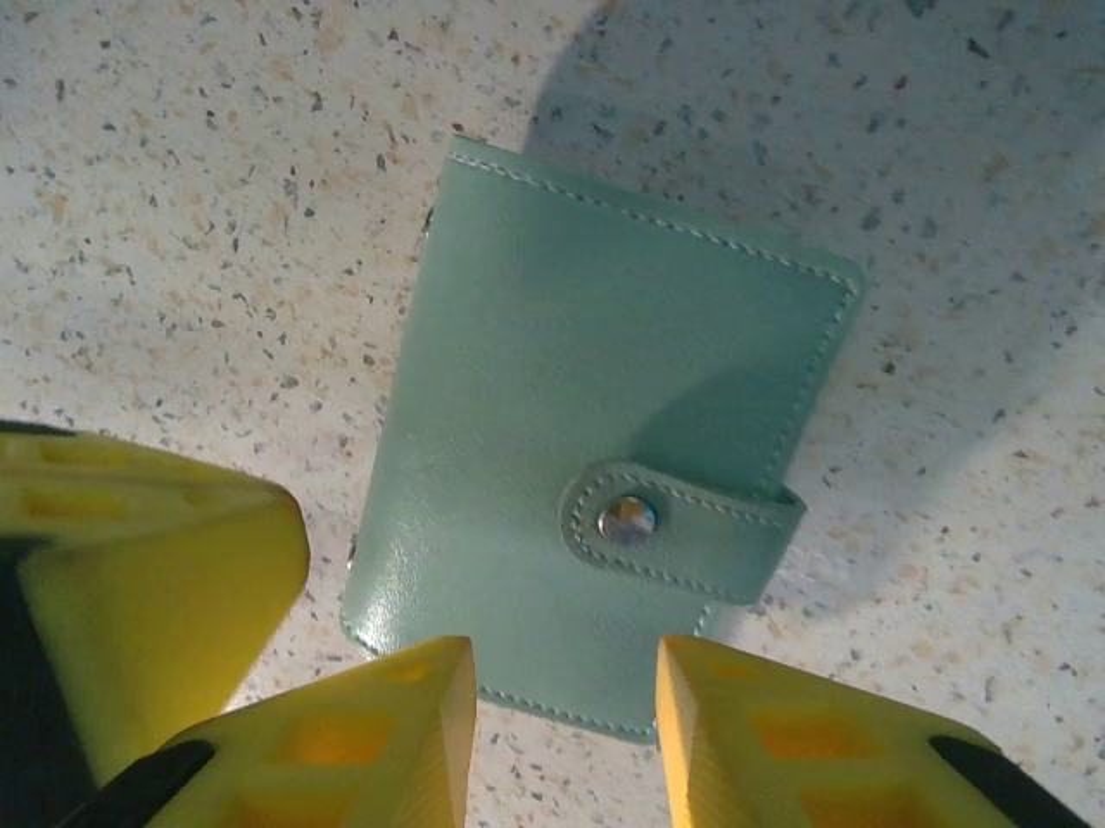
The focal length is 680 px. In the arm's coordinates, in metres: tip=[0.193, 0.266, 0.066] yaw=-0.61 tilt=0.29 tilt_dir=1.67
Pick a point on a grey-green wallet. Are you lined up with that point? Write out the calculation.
Grey-green wallet: at (615, 357)
Going straight down, the gripper lands at: (595, 573)
Error right in the picture ≈ 0.002 m
Error up in the picture ≈ 0.038 m
Picture right, in the arm's axes = (cos(yaw), sin(yaw)) = (cos(-0.61), sin(-0.61)) = (0.820, -0.573)
Picture up, in the arm's axes = (-sin(yaw), cos(yaw)) = (0.573, 0.820)
Move = error right × picture right + error up × picture up = 0.002 × (0.820, -0.573) + 0.038 × (0.573, 0.820) = (0.023, 0.030) m
Target = tip + move = (0.193, 0.266) + (0.023, 0.030) = (0.216, 0.296) m
Distance to move = √(0.023² + 0.030²) = 0.038 m
Lined up (within 0.02 m)? 0.038 ≥ 0.02, so no
